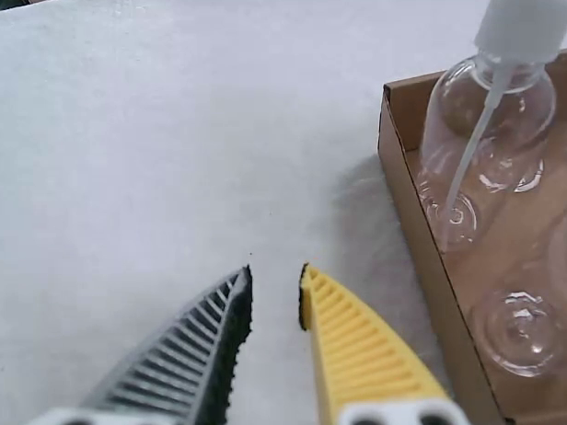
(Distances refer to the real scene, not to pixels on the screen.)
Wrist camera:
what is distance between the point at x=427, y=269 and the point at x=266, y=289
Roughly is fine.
About 92 mm
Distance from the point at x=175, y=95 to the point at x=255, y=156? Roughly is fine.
About 94 mm
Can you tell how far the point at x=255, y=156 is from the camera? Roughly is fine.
About 288 mm
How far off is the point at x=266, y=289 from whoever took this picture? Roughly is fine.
About 246 mm
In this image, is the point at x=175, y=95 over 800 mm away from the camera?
No
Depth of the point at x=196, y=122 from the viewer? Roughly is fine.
About 311 mm
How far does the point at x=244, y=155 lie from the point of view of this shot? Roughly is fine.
About 290 mm
